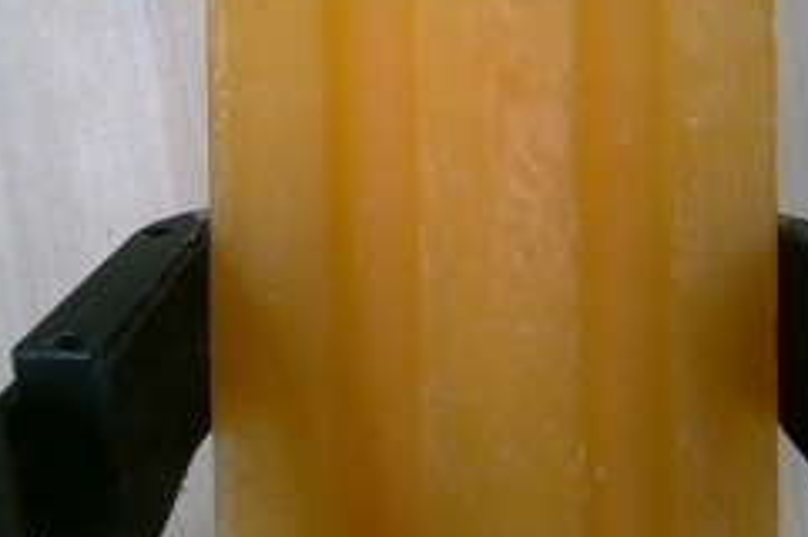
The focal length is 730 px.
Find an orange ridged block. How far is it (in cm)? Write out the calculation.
Pixel: (491, 55)
Edge pixels: (212, 241), (772, 241)
Span in the image = 772 - 212 = 560 px
True span ~ 6.1 cm
Distance from the camera = focal length * true span / span in the image = 730 * 6.1 / 560 = 8.0 cm
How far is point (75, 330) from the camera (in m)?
0.07
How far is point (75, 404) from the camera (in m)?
0.07
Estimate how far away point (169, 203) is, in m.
0.17
